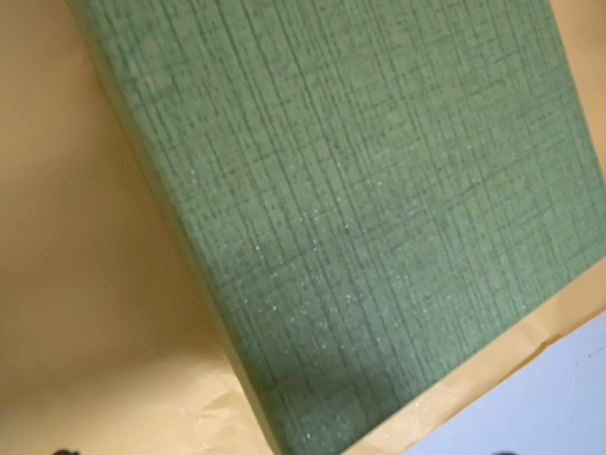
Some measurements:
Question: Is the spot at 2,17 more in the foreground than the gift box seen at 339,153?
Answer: No.

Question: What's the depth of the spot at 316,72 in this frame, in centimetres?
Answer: 10.7 cm or so.

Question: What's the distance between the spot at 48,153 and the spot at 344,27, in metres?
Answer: 0.111 m

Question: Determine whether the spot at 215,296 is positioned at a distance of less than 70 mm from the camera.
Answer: No.

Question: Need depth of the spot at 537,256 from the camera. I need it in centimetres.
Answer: Looks like 13.0 cm.

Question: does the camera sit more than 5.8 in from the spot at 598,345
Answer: Yes.

